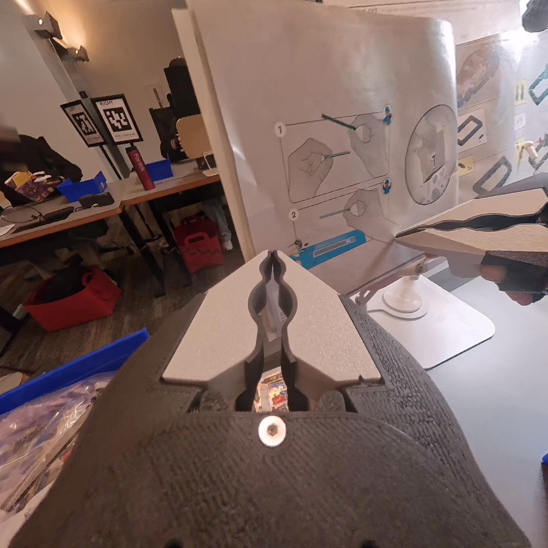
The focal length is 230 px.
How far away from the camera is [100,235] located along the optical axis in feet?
4.252

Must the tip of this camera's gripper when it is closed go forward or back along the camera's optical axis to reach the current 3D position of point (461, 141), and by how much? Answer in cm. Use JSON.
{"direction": "forward", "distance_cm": 9.8}

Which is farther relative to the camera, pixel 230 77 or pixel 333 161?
pixel 333 161

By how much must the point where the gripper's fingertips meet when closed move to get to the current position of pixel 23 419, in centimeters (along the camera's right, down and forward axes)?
(-26.7, 16.9, 9.2)

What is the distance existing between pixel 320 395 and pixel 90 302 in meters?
1.880

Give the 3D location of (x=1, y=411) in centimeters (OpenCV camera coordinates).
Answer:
(-33.5, 16.9, 28.2)

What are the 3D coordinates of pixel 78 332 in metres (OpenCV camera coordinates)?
(-1.314, 0.395, 1.547)

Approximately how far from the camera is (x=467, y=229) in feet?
0.599

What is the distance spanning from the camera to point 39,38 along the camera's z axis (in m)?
2.876

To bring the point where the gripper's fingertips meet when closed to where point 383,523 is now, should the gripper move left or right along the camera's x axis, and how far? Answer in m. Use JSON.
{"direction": "right", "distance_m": 0.018}

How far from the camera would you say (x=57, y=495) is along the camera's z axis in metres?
0.044

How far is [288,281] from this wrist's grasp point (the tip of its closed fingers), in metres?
0.052

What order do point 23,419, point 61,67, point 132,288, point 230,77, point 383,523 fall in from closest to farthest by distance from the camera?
point 383,523, point 230,77, point 23,419, point 132,288, point 61,67

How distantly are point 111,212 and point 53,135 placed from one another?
3074 millimetres

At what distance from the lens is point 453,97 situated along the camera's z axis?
0.216 m

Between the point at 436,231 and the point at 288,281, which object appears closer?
the point at 288,281

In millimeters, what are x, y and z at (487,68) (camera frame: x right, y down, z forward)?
(225, -217, 243)

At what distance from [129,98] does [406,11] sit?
21.984 feet

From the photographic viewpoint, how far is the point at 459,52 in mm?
231

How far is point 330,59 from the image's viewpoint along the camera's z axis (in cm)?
15.7

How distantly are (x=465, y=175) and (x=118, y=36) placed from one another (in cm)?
699.5

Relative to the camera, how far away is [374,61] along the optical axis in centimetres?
17.2

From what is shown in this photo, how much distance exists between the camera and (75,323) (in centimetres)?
157.6

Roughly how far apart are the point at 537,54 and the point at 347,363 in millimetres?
480

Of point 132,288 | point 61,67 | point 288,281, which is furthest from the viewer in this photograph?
point 61,67

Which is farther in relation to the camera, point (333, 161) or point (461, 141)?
point (461, 141)

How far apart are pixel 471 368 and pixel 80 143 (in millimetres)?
4497
